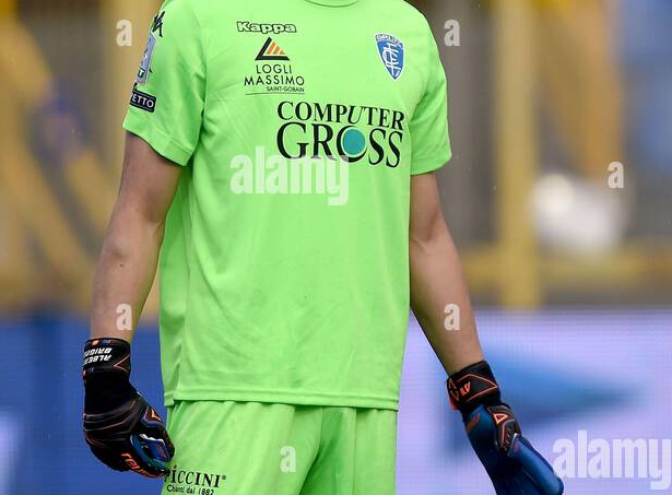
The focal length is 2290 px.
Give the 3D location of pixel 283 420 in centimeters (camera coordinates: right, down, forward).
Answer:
(-10, 31, 416)

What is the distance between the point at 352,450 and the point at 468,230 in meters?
5.65

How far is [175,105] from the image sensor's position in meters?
4.21

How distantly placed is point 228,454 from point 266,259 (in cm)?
36

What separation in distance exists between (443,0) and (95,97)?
1.63 m

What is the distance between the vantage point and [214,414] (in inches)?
164

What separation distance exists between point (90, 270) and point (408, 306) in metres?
5.55

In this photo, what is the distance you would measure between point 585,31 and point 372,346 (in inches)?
237

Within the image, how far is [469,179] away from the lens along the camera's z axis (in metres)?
9.78

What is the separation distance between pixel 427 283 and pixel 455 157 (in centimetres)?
530

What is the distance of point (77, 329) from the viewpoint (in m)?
9.44

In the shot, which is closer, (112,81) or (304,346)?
(304,346)

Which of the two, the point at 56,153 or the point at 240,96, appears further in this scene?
the point at 56,153

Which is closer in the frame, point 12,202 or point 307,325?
point 307,325

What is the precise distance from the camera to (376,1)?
4.39 metres

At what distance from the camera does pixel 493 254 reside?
988cm

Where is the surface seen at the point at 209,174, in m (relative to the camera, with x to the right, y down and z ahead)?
(-0.24, -0.14, 4.24)

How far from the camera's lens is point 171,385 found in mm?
4278

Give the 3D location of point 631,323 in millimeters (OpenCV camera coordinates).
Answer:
(1234, 320, 9593)

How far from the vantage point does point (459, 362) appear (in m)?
4.53

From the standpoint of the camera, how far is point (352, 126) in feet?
13.9
